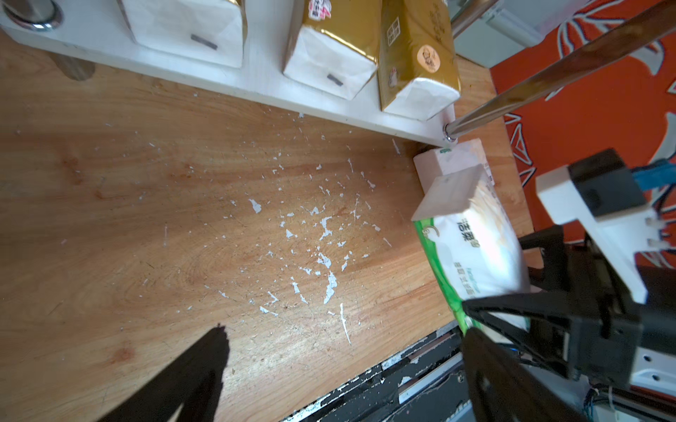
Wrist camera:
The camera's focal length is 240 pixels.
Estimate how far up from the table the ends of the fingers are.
The tips are 20.9 centimeters up.
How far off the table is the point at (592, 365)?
Its height is 21.4 centimeters.
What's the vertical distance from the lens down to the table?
It's 30.2 centimeters up.
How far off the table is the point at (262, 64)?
Its height is 6.6 centimeters.
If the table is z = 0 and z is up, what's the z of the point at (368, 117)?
It's 6.6 centimeters up.
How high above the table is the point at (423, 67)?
It's 13.9 centimeters up.
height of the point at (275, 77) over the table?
Its height is 6.6 centimeters.
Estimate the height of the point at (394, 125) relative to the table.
It's 6.5 centimeters up.
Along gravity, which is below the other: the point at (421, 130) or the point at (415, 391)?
It's the point at (415, 391).
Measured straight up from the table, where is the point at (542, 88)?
It's 19.4 centimeters up.
